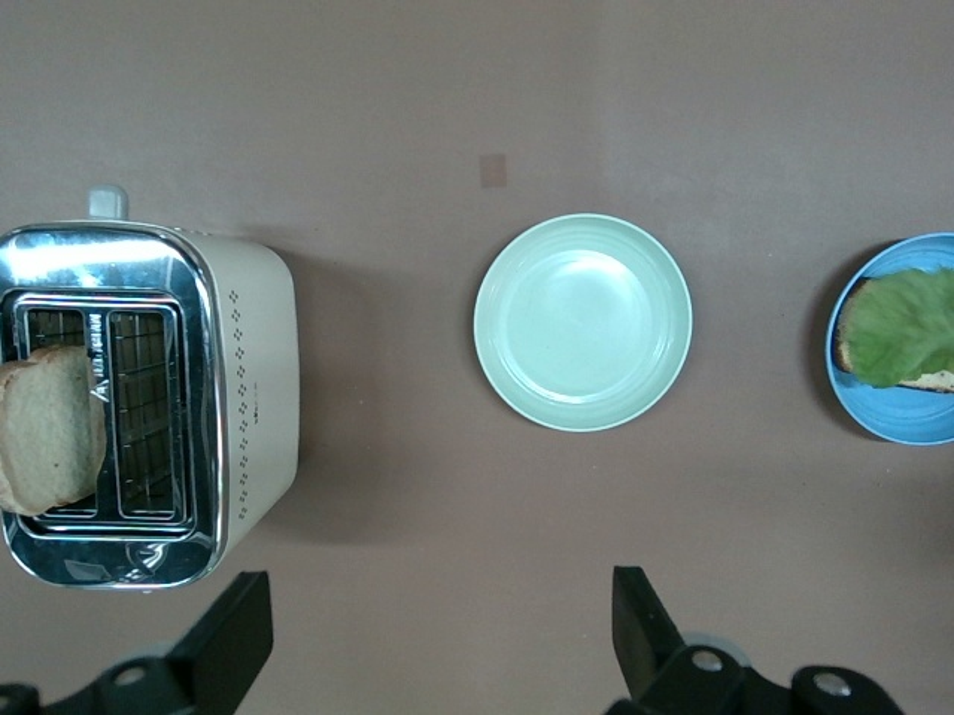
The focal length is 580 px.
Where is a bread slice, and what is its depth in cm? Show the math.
Position in the image: (51, 417)
Opposite edges: (52, 347), (52, 507)
Span in the image = 507 - 347 = 160 px
Actual span ~ 10.2 cm
Depth = focal length * actual span / span in the image = 580 * 10.2 / 160 = 37.0 cm
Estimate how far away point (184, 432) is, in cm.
38.1
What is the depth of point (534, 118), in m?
0.53
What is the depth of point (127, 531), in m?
0.39
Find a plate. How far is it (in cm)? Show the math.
Position in the image: (585, 306)
Opposite edges: (474, 322), (690, 322)
Span in the image = 690 - 474 = 216 px
Actual span ~ 19.9 cm
Depth = focal length * actual span / span in the image = 580 * 19.9 / 216 = 53.4 cm
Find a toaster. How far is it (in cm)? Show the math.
Position in the image: (181, 313)
Opposite edges: (149, 225), (149, 589)
Span in the image = 589 - 225 = 364 px
Actual span ~ 24.7 cm
Depth = focal length * actual span / span in the image = 580 * 24.7 / 364 = 39.4 cm
